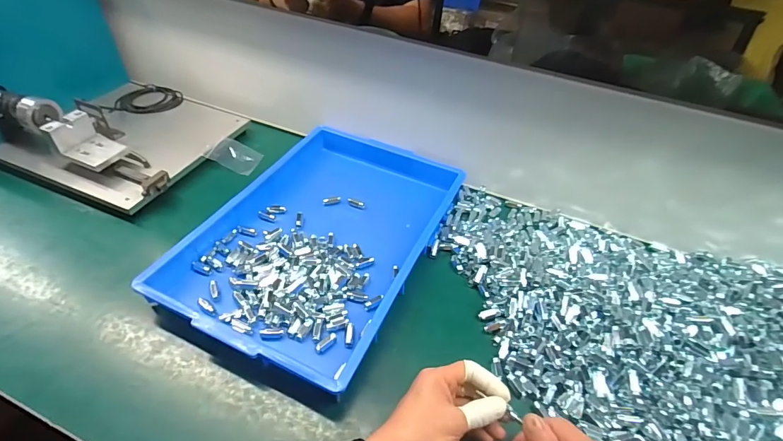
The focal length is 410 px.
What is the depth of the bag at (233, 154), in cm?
74.6
